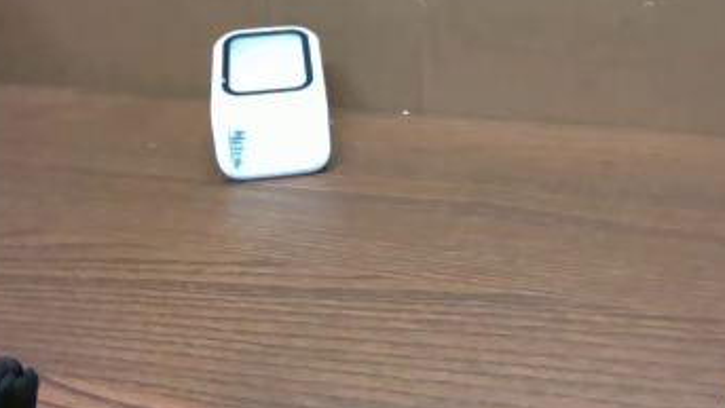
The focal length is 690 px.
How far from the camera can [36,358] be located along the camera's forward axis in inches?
15.25

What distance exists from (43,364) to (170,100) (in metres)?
0.390

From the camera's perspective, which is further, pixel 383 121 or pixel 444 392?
pixel 383 121

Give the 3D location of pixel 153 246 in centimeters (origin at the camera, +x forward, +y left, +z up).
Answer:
(47.6, 14.1, -2.8)

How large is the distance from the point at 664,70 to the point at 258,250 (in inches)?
14.47

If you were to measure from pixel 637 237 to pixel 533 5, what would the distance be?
23.0cm

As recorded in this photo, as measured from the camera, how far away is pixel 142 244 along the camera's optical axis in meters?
0.480

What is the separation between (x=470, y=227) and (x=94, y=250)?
0.255m

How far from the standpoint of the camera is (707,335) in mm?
365

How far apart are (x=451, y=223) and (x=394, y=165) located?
0.098 metres

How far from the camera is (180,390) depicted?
35.9 centimetres

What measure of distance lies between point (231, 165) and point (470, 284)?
0.222m

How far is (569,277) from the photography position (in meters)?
0.416

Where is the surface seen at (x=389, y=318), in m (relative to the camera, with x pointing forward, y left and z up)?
(0.396, -0.016, -0.064)

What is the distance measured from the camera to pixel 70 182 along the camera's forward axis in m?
0.566

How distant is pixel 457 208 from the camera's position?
1.629ft

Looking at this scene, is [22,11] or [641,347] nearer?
[641,347]

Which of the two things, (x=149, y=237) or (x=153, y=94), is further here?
(x=153, y=94)

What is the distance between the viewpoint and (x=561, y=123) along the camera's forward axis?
2.006 feet

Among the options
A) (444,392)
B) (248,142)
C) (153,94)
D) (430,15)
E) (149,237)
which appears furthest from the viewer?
(153,94)

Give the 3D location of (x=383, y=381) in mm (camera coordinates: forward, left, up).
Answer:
(355, -11, -89)

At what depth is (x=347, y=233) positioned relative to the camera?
1.556ft

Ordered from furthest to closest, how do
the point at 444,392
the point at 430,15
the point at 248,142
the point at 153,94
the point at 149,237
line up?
1. the point at 153,94
2. the point at 430,15
3. the point at 248,142
4. the point at 149,237
5. the point at 444,392
